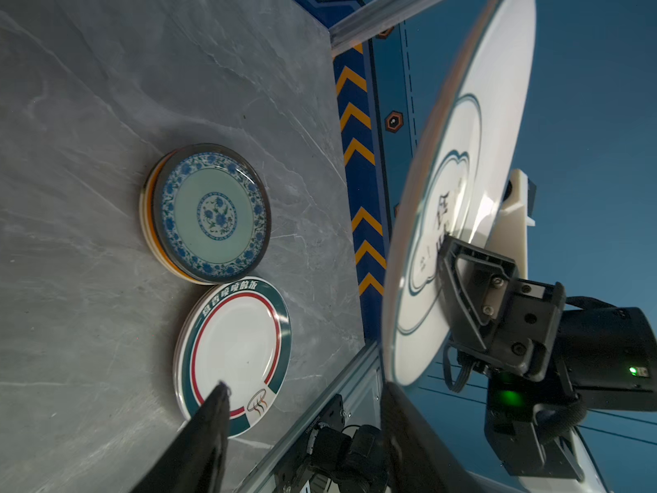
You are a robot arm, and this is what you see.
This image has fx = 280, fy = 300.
The spot at pixel (106, 266) has a depth from the camera of 0.248 m.
The spot at pixel (11, 266) has a depth from the camera of 0.194 m.
The spot at pixel (633, 316) has a depth from the camera of 0.231 m.
